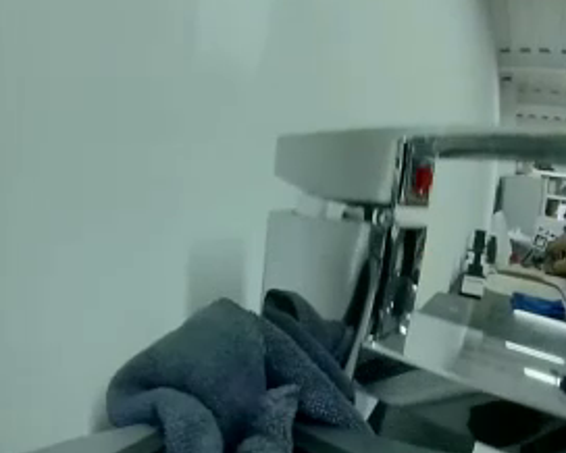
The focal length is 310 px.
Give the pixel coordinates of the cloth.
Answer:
[238, 441]

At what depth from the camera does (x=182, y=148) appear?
0.119m

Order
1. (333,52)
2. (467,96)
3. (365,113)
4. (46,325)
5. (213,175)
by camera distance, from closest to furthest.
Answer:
(46,325) < (213,175) < (333,52) < (365,113) < (467,96)

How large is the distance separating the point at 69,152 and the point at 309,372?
10.7 cm

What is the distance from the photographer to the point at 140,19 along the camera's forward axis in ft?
0.325

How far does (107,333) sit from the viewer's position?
96 mm

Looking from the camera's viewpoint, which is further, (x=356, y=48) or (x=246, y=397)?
(x=356, y=48)

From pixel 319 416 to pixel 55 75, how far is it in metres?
0.139

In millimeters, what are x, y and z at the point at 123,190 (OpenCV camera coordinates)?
(-54, -14, 100)

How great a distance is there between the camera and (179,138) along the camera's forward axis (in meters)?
0.118

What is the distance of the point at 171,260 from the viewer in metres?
0.118

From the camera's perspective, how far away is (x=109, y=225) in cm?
9.6

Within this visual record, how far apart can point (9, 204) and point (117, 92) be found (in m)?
0.052

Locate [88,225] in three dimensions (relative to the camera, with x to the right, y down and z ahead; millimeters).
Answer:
(-63, -2, 90)

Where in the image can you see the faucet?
(425, 163)

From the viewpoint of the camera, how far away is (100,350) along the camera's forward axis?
0.094 metres

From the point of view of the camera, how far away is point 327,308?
112 millimetres

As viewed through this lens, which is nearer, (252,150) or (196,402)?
(196,402)
